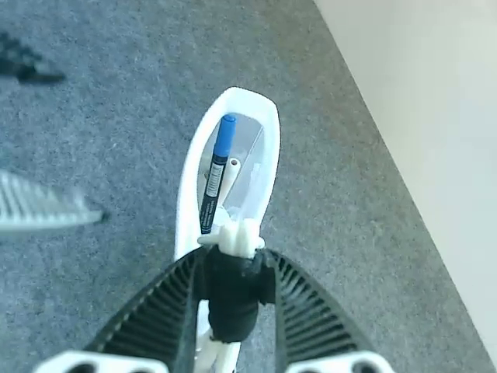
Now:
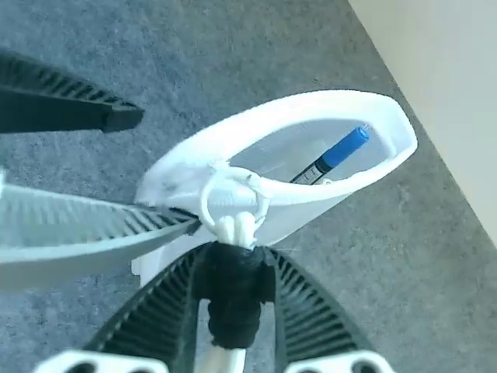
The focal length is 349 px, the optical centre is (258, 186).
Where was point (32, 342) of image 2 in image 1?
[27, 330]
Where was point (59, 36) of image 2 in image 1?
[85, 58]
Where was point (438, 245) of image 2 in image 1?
[404, 280]
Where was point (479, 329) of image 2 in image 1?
[437, 361]
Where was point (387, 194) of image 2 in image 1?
[363, 228]
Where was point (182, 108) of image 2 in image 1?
[187, 132]
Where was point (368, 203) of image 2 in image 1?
[345, 234]
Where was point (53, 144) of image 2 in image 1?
[70, 153]
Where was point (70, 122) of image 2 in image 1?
moved
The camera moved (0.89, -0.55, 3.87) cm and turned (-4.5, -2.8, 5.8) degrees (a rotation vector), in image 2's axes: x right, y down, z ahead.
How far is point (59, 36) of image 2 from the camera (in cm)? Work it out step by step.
In image 1: (85, 58)
Lens distortion: small
Corrected for the turn = (85, 58) rotated by (4.5, 2.8, -5.8) degrees = (88, 47)
Shift in x = 88 - 59 = 29 px
Pixels from centre = 88 - 258 = -170 px
Depth = (focal length · move right - pixels from centre · move ahead) / shift = (349 · 0.89 - (-170) · 3.87) / 29 = (310.61 - (-657.9)) / 29 = 968.51 / 29 = 33.4 cm
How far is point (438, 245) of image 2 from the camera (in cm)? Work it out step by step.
In image 1: (404, 280)
Lens distortion: small
Corrected for the turn = (404, 280) rotated by (4.5, 2.8, -5.8) degrees = (429, 237)
Shift in x = 429 - 438 = -9 px, too small to triangulate
Depth by eye ≈ 42.8 cm
